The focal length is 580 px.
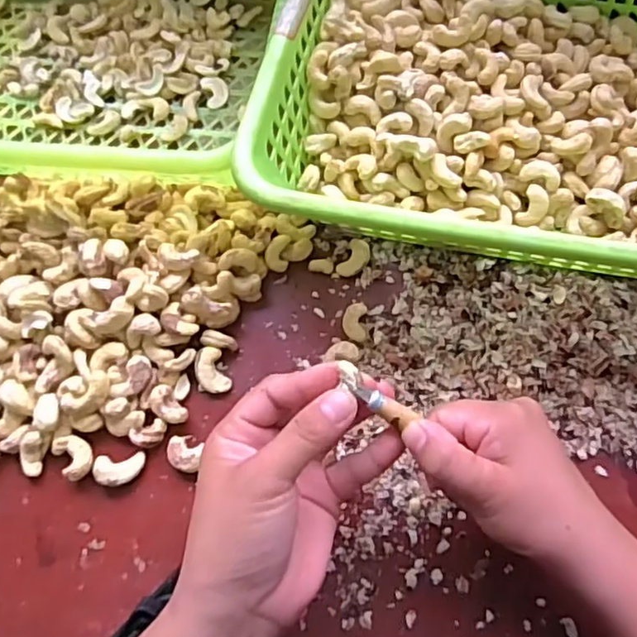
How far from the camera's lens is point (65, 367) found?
1.292 feet

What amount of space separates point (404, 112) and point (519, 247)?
0.428 ft

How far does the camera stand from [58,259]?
0.408 metres

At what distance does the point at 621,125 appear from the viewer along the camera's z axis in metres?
0.367

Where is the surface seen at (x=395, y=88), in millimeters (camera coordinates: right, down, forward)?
(54, -154, 364)

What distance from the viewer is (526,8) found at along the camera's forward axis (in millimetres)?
374

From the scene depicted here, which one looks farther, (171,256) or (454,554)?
(171,256)

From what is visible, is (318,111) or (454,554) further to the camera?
(318,111)

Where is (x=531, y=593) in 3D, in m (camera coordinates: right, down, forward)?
(0.121, 0.148, 0.327)

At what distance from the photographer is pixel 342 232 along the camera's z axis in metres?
0.404

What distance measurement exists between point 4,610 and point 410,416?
0.253 m

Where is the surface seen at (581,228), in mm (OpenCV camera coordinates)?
(182, -62, 366)

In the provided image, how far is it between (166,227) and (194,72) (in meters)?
0.149

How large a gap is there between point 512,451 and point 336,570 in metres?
0.135

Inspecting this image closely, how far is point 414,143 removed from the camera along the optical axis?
0.354 m

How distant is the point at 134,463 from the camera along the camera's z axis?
381mm

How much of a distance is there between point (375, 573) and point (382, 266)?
18.6cm

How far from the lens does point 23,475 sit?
0.399m

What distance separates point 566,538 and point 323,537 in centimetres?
11.2

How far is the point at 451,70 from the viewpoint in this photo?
14.40 inches
